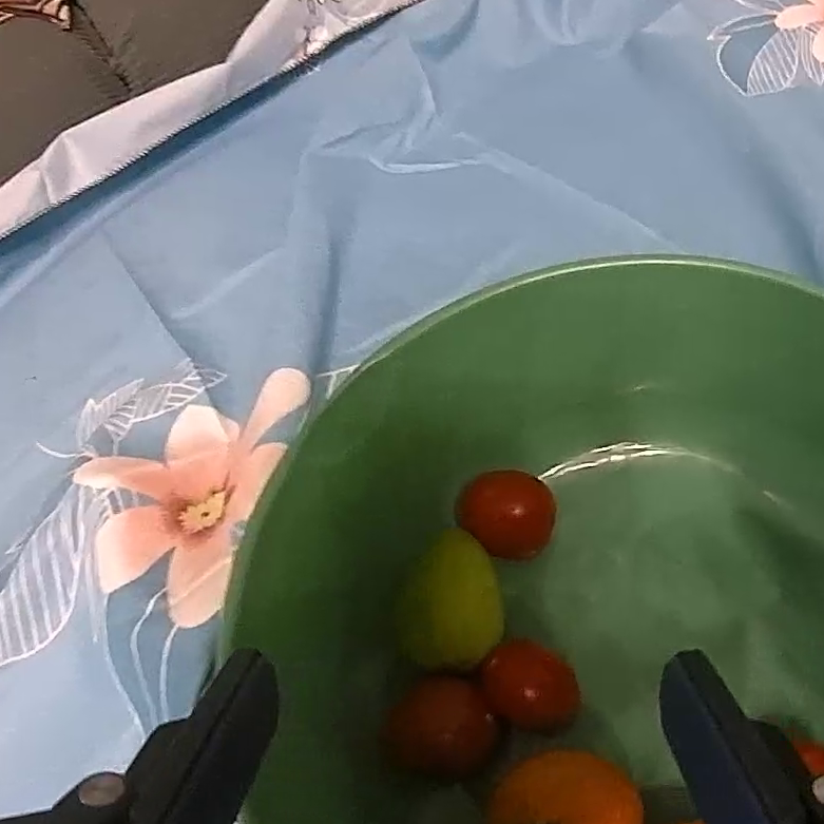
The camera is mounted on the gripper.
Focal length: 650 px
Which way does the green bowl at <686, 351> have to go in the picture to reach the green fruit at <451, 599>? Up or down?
down

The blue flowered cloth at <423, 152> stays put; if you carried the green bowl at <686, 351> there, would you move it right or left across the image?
left

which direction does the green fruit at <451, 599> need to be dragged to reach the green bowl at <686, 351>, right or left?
right

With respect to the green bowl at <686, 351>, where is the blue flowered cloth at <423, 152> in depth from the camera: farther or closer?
farther

